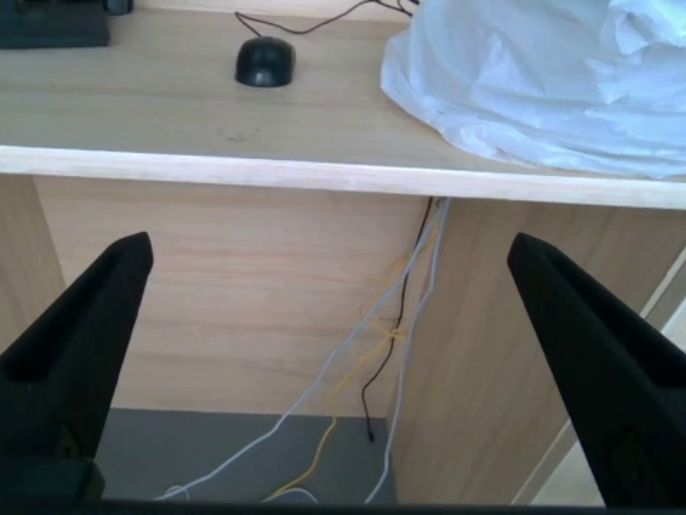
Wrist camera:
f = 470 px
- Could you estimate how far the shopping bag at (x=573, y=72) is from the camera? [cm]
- Its depth is about 27.4 cm.
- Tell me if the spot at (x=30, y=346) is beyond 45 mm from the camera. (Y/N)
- Y
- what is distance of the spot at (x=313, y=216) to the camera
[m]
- It's 0.863 m away.
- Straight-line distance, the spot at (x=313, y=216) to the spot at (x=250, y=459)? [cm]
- Close to 63.6 cm.
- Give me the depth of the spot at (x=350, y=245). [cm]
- Depth: 90.6 cm.
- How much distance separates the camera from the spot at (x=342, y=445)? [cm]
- Its depth is about 115.2 cm.
